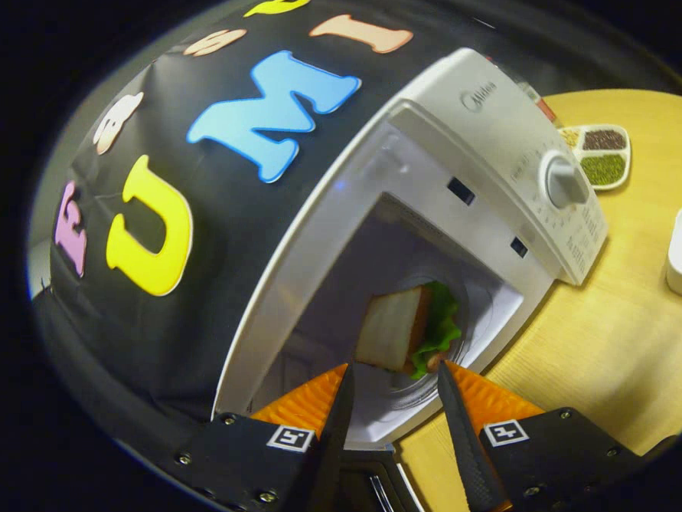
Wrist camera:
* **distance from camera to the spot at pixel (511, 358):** 19.5 centimetres
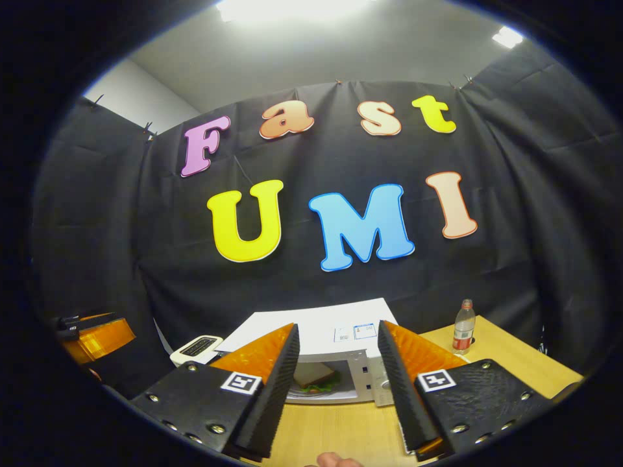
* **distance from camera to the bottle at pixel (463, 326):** 40.8 centimetres
